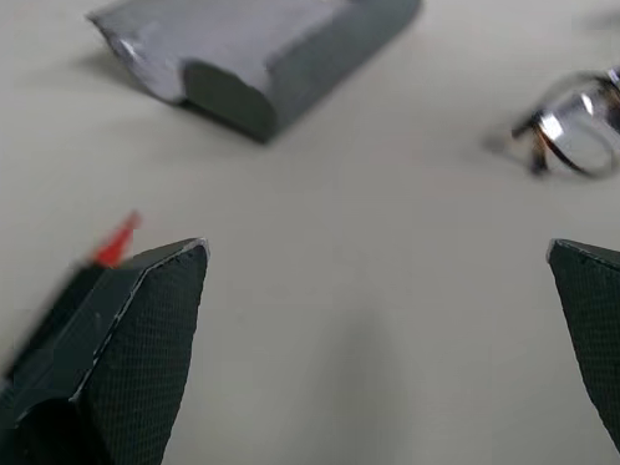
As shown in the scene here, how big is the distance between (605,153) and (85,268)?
8.94 inches

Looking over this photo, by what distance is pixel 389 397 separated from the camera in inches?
5.64

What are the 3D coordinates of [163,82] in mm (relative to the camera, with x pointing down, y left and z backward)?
(-80, 78, -262)

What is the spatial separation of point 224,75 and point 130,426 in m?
0.18

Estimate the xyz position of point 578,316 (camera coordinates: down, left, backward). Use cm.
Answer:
(1.6, -5.0, -8.9)

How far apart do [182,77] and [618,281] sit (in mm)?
213

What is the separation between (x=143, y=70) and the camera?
10.34 inches

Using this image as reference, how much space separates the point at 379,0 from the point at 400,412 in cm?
22.8

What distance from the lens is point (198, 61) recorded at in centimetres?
22.6

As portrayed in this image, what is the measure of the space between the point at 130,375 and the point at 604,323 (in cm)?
7.5

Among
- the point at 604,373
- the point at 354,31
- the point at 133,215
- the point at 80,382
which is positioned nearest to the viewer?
the point at 80,382

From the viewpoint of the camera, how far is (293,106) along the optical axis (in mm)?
231

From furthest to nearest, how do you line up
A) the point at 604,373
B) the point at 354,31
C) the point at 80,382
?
the point at 354,31, the point at 604,373, the point at 80,382

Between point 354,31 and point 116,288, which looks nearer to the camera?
point 116,288

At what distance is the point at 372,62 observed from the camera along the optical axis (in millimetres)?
278

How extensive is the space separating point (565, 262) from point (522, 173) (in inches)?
5.21

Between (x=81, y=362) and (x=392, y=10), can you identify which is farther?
(x=392, y=10)

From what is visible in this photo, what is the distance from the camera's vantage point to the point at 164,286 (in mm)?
81

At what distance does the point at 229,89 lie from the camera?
0.737 ft

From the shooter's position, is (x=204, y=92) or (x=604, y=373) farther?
(x=204, y=92)

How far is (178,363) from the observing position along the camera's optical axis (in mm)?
84

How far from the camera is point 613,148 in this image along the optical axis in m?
0.22

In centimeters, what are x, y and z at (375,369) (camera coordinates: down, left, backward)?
(4.2, -2.0, -15.1)
